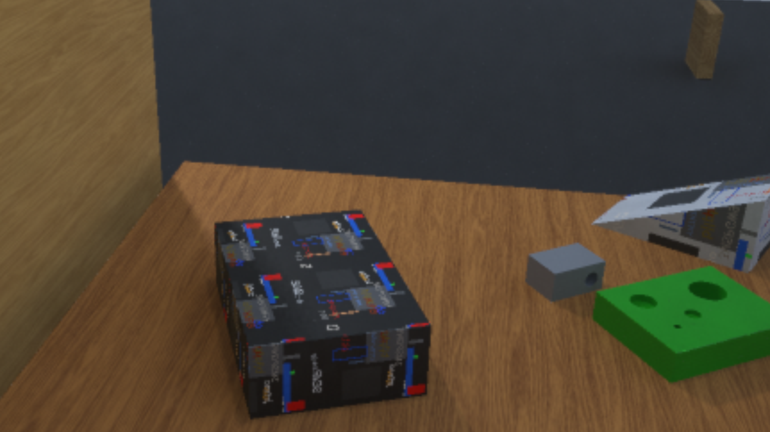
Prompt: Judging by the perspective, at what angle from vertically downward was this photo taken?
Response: 64°

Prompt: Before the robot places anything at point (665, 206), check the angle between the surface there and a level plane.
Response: 25°

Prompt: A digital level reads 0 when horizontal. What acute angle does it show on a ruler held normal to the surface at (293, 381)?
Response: 0°

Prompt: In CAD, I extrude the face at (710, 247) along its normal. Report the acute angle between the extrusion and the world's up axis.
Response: 90°

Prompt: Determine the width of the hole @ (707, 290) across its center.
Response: 35 mm

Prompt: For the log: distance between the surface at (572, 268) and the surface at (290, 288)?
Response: 297 mm

